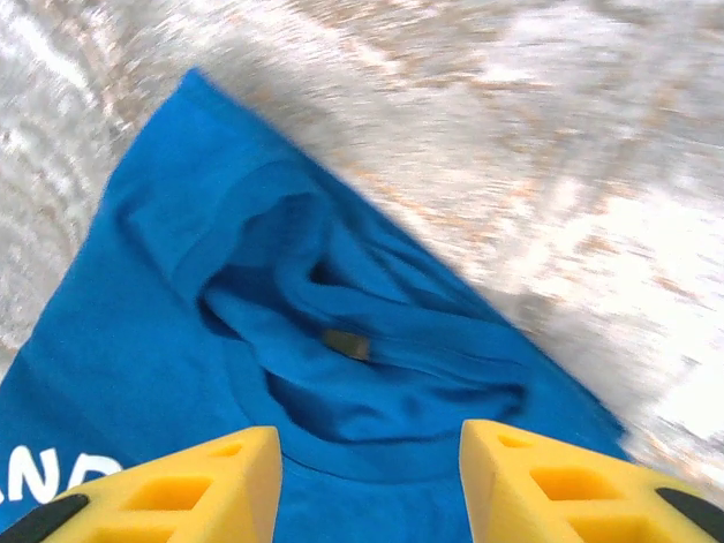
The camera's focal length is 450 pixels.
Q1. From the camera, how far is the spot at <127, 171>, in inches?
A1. 7.6

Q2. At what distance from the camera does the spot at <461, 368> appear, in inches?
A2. 6.7

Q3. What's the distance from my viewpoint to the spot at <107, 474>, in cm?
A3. 21.8

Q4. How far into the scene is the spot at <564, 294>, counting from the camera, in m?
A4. 0.176

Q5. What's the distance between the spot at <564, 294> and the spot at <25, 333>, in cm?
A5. 28.5

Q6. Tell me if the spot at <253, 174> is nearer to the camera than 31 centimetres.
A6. yes

